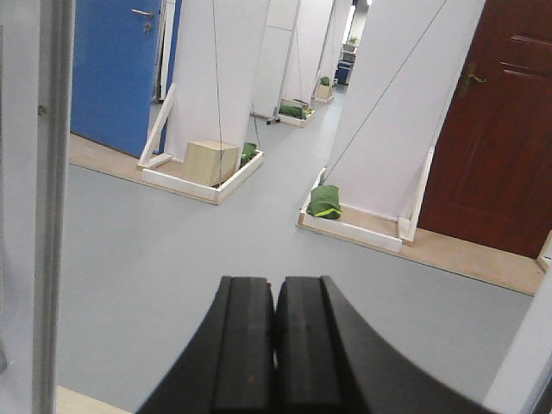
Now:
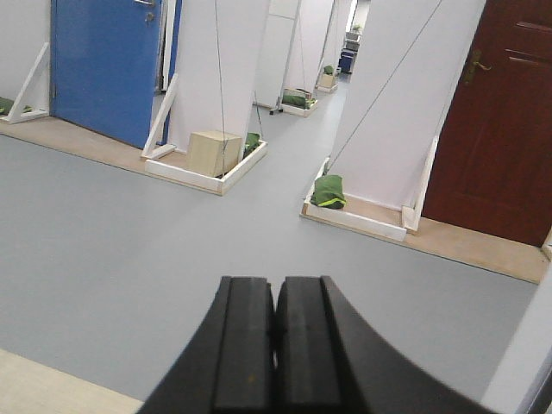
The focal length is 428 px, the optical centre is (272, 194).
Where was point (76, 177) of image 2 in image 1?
[71, 185]
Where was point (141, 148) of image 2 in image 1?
[137, 157]
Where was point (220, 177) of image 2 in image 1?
[216, 186]
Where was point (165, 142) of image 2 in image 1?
[161, 152]
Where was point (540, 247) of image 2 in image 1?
[535, 259]
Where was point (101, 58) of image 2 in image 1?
[99, 67]
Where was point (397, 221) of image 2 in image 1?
[393, 231]
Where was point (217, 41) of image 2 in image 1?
[215, 52]
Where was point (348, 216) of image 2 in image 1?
[345, 226]
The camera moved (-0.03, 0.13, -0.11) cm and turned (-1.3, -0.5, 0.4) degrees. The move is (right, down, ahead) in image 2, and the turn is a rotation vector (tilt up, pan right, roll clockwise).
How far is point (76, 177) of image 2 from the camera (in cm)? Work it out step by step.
In image 1: (71, 185)
Lens distortion: small
Without the rotation = (71, 185) rotated by (1.3, 0.5, -0.4) degrees = (75, 177)
Parallax in x = 75 - 76 = -1 px, too small to triangulate
Depth ≈ 255.5 cm
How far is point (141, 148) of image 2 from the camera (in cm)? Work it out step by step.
In image 1: (137, 157)
Lens distortion: small
Without the rotation = (137, 157) rotated by (1.3, 0.5, -0.4) degrees = (141, 148)
Parallax in x = 141 - 141 = 0 px, too small to triangulate
Depth ≈ 318.8 cm
